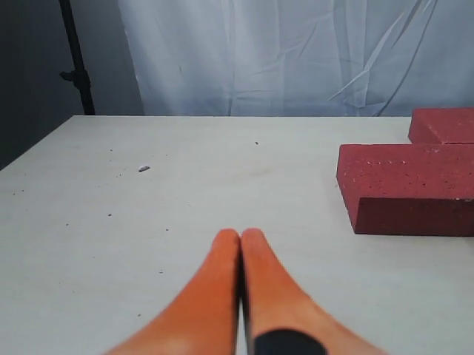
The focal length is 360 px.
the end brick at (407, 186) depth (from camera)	38.5 cm
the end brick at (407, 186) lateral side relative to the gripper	right
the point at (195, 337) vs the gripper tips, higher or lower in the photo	lower
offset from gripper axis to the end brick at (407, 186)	17.8 cm to the right / 8.8 cm down
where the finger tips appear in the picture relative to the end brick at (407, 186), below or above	below
